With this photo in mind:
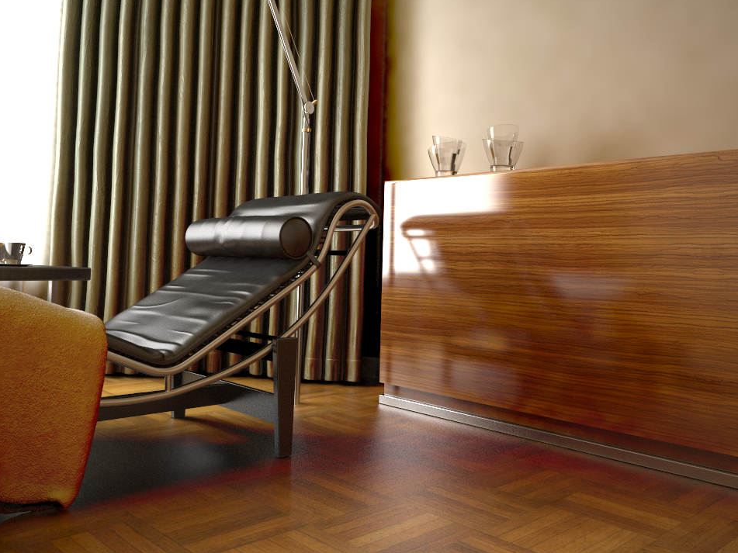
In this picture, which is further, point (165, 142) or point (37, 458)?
point (165, 142)

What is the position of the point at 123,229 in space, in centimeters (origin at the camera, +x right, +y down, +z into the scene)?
(-116, -22, 321)

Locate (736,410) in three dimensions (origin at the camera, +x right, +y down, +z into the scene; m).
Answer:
(0.96, 0.35, 1.85)

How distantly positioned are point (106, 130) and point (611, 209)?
2.32 m

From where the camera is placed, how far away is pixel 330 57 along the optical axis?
126 inches

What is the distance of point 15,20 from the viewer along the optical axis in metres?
3.11

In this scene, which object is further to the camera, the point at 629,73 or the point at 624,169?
the point at 629,73

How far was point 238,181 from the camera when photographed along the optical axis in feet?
10.7

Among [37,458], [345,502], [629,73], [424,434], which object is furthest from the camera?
[629,73]

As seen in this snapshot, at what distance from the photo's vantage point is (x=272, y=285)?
2005 mm

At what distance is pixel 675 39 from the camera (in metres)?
2.37

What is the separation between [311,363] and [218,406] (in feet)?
2.00

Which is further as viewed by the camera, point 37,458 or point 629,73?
point 629,73

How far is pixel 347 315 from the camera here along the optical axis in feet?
10.6

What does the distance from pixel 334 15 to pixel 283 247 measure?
5.59ft

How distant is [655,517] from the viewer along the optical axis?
164 cm

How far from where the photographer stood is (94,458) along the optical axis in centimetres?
194

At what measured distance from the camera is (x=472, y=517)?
1597 mm

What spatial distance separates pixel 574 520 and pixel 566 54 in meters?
1.81

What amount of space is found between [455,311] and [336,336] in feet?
2.65

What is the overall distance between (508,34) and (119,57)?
1.82 meters

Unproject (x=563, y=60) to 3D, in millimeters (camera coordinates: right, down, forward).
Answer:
(777, -862, 2682)

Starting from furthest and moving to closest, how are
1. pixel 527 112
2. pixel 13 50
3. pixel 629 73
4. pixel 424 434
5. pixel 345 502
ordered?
1. pixel 13 50
2. pixel 527 112
3. pixel 629 73
4. pixel 424 434
5. pixel 345 502
